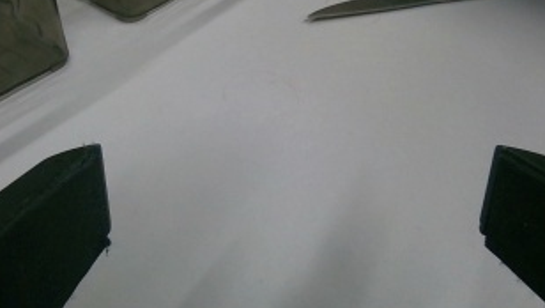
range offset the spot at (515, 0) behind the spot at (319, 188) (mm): 156
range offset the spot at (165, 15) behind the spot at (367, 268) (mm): 81
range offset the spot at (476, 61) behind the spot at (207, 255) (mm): 113
